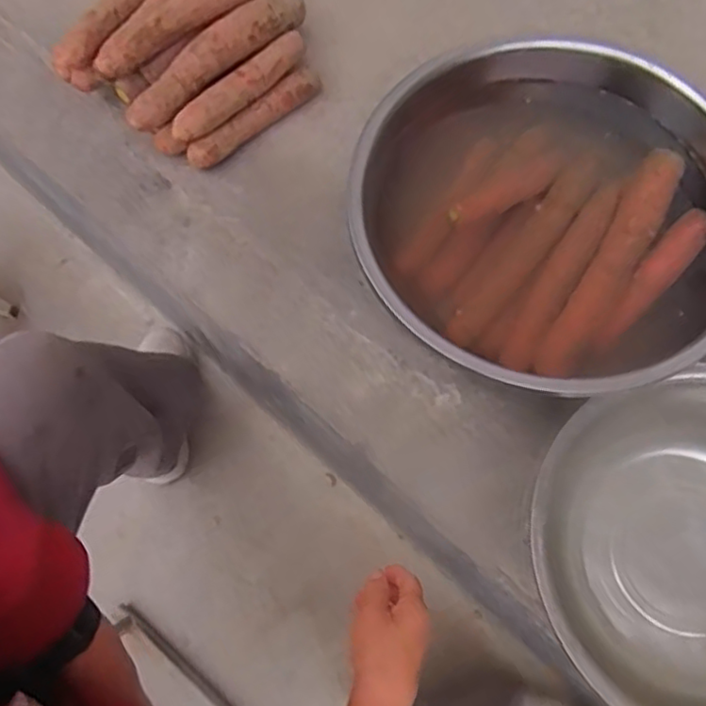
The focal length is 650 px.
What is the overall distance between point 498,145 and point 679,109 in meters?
0.167

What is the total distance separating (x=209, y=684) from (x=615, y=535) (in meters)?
0.595

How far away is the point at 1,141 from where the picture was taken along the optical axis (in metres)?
0.885

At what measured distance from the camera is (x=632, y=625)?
536 mm

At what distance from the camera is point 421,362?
66.5cm

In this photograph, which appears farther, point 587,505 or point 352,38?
point 352,38

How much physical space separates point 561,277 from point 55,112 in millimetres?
653

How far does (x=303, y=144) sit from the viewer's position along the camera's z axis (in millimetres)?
767

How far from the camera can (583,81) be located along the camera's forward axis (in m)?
0.665

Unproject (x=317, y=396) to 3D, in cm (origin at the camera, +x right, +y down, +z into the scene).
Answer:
(-3.6, 4.5, 66.3)

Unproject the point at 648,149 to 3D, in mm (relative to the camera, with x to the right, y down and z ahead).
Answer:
(288, -197, 639)

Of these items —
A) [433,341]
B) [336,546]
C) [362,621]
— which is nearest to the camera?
[362,621]

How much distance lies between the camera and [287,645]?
890 mm

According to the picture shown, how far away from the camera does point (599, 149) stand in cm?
65.3

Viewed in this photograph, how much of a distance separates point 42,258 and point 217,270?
20.93 inches

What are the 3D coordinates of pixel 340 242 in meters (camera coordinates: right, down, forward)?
(-0.012, -0.118, 0.714)

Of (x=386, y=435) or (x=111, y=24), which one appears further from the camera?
(x=111, y=24)

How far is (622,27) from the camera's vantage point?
83.7cm

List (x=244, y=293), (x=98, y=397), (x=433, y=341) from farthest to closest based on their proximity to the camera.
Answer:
(x=244, y=293) → (x=98, y=397) → (x=433, y=341)

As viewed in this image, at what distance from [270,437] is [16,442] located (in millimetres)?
482

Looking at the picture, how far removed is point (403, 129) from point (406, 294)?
16.4 centimetres

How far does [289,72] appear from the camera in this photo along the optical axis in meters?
0.767

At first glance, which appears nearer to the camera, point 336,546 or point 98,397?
point 98,397
